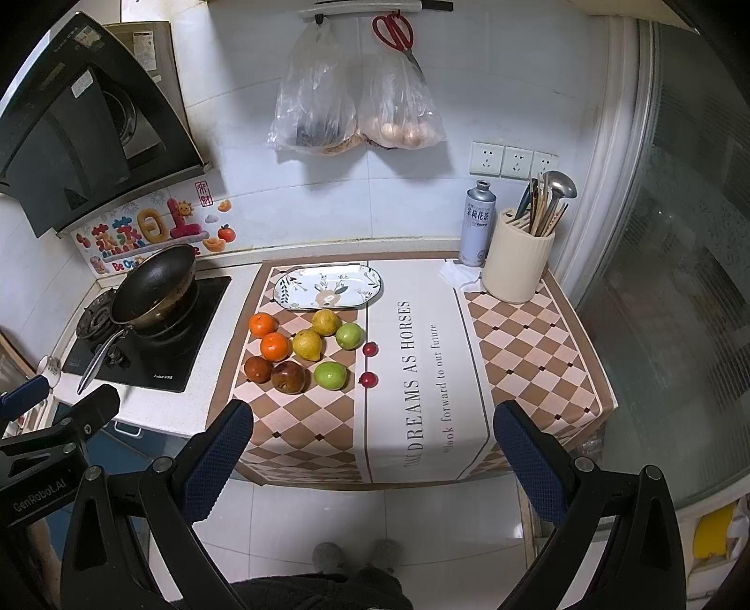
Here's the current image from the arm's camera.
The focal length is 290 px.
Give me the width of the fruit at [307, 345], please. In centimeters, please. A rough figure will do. 6
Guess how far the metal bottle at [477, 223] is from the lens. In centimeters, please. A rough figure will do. 69
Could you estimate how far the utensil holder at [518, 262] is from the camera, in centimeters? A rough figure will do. 60
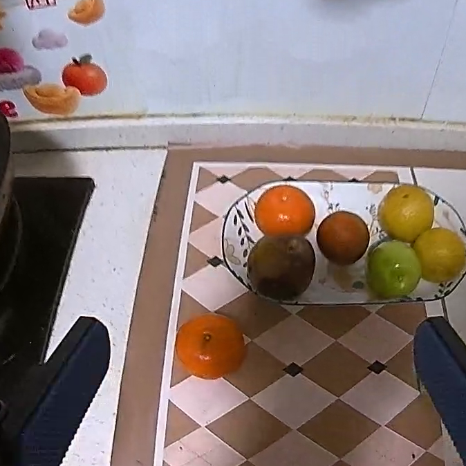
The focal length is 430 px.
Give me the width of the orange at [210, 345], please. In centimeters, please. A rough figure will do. 7
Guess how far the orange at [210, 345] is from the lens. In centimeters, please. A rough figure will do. 36
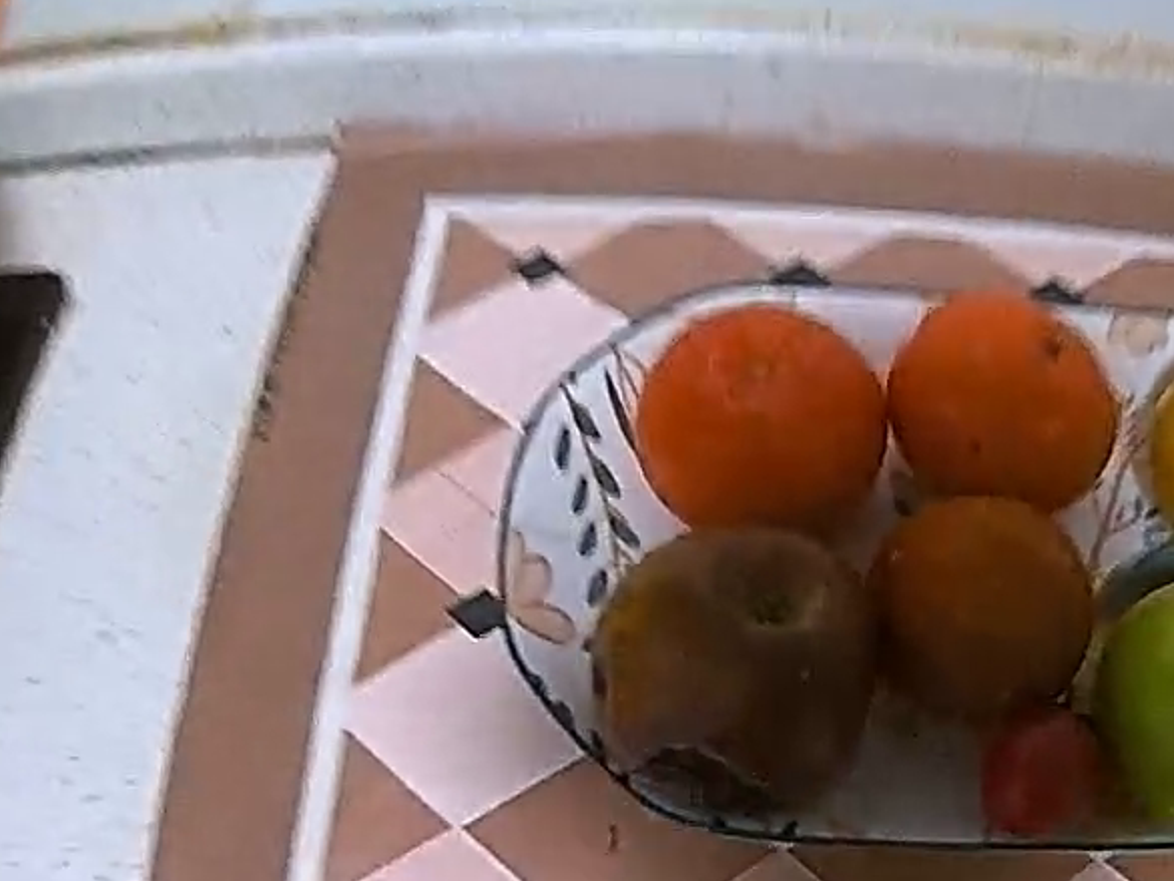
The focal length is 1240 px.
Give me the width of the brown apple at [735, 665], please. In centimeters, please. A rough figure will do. 6
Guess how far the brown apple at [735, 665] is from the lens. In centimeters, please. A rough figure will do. 26
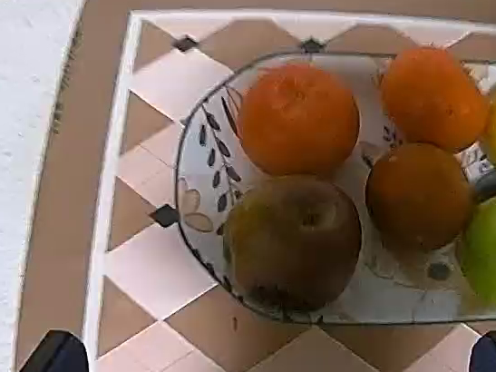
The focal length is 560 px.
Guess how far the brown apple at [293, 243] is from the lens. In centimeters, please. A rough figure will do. 24
